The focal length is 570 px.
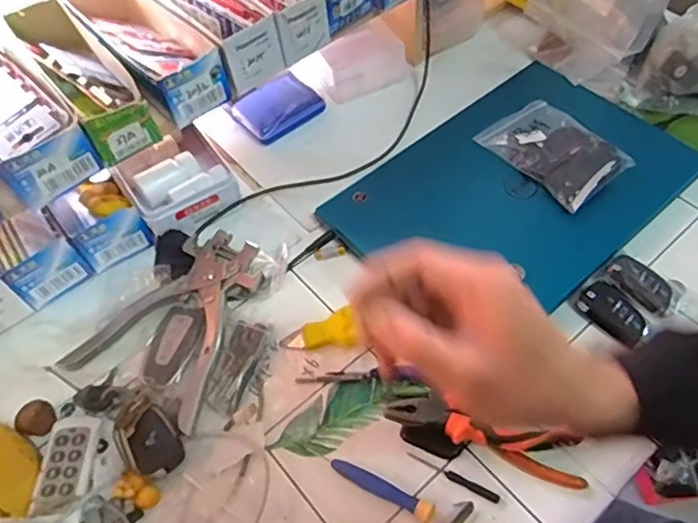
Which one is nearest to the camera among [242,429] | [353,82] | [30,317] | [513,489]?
[513,489]

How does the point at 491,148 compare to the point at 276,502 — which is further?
the point at 491,148

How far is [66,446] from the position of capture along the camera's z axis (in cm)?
47.9

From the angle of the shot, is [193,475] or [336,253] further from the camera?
[336,253]

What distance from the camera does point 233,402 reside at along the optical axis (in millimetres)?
487

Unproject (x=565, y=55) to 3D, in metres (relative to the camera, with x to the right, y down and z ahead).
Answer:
(0.263, -0.250, 0.677)

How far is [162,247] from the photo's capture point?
57.3cm

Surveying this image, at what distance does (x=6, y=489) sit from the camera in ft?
1.425

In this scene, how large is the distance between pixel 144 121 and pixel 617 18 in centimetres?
50.5

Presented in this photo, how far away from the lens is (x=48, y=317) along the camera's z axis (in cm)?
56.3

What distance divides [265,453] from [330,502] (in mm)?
66

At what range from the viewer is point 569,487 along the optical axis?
428 millimetres

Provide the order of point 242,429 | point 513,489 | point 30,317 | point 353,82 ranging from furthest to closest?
point 353,82
point 30,317
point 242,429
point 513,489

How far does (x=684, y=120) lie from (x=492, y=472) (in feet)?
1.480

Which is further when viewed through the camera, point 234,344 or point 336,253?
point 336,253

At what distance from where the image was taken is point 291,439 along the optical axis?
0.477m

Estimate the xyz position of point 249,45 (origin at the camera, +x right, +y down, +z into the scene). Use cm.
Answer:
(-9.1, -19.9, 53.4)

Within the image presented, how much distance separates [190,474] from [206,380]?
7.9 centimetres

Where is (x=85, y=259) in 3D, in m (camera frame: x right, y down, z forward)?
(-0.248, -0.002, 0.560)

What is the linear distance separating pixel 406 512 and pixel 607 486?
155 mm

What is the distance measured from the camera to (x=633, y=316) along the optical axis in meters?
0.492

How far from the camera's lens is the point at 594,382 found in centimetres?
27.8

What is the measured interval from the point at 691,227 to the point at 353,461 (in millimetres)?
401
